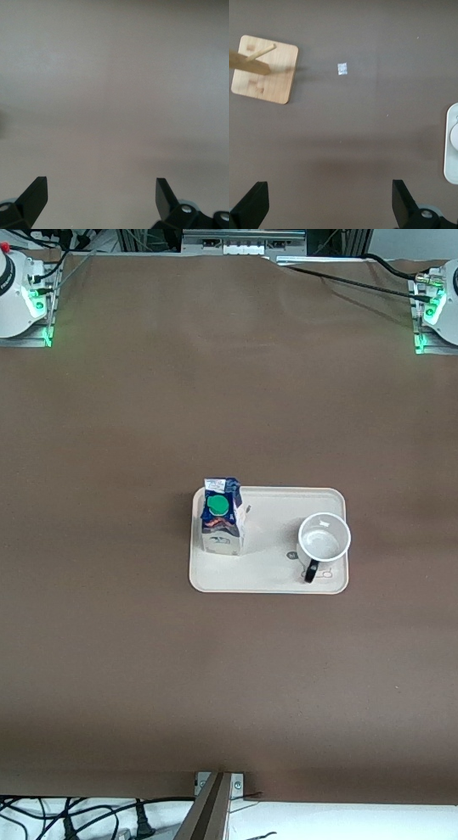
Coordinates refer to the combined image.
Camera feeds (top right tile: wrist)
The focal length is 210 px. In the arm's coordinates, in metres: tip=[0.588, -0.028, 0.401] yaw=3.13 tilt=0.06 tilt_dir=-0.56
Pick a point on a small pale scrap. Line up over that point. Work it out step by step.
Small pale scrap: pixel (342, 68)
Going straight down, the gripper lands at: (348, 119)
Gap right in the image ≈ -0.014 m
Gap up in the image ≈ 0.138 m
Image right, in the arm's axes = (cos(yaw), sin(yaw)) = (cos(3.13), sin(3.13)) = (-1.000, 0.012)
Image up, in the arm's axes = (-sin(yaw), cos(yaw)) = (-0.012, -1.000)
Move = gap right × image right + gap up × image up = -0.014 × (-1.000, 0.012) + 0.138 × (-0.012, -1.000) = (0.012, -0.138) m
Target = tip + move = (0.588, -0.028) + (0.012, -0.138) = (0.600, -0.166) m
Distance to move = √(0.012² + (-0.138)²) = 0.139 m
Lined up before the move (within 0.02 m)? 0.139 ≥ 0.02, so no
